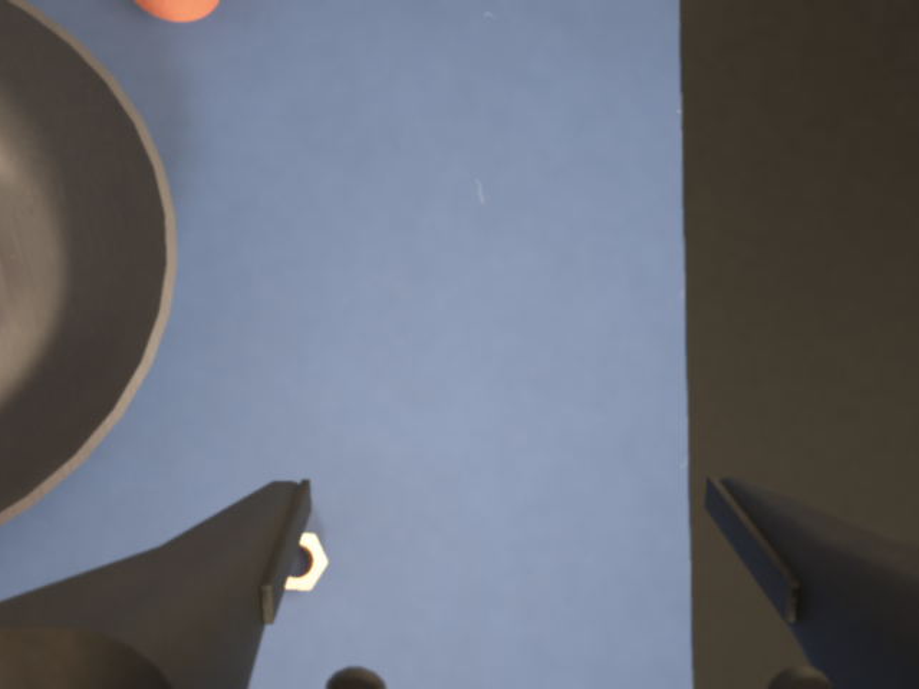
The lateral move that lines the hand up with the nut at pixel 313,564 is 5.6 centimeters left.
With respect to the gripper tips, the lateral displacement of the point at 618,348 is 7.2 centimeters right.
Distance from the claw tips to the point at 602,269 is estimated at 26.5 centimeters.
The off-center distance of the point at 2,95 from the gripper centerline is 16.4 centimeters left.
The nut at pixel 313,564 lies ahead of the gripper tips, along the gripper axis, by 14.1 centimeters.
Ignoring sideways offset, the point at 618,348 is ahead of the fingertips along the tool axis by 23.9 centimeters.
